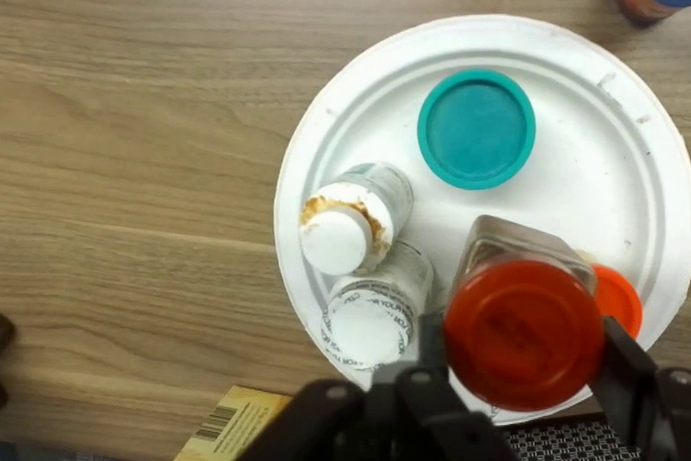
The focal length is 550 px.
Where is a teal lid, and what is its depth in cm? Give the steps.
Position in the image: (477, 121)
Edge pixels: (476, 69), (476, 189)
Size in pixels = 189 − 69 = 120 px
Physical size ≈ 4.9 cm
Depth = focal length × physical size ÷ size in pixels = 550 × 4.9 ÷ 120 = 22.5 cm
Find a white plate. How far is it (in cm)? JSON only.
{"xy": [601, 189], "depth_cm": 29.0}
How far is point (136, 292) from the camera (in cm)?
34.2
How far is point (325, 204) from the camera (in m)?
0.228
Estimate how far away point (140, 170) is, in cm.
31.6
